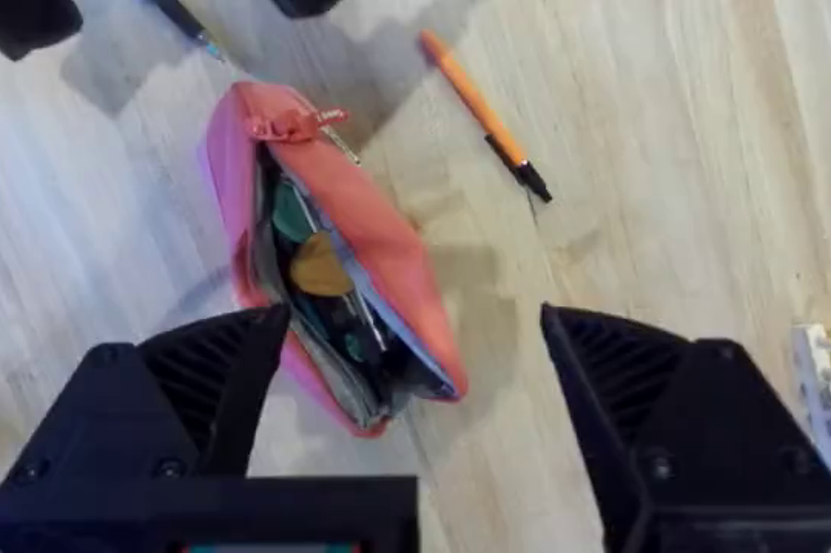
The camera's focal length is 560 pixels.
The small pink fabric pencil pouch, length end to end?
(A) 124 mm
(B) 209 mm
(C) 73 mm
(D) 43 mm

(B)

Could you estimate how far the small pink fabric pencil pouch is from the camera?
(A) 124 mm
(B) 82 mm
(C) 284 mm
(D) 187 mm

(C)

In the real world, how wide is the small pink fabric pencil pouch?
(A) 103 mm
(B) 63 mm

(A)

If you stretched a string from the small pink fabric pencil pouch at pixel (272, 151) straight to the orange pen at pixel (501, 142), how long would it be?
(A) 250 mm
(B) 172 mm

(B)

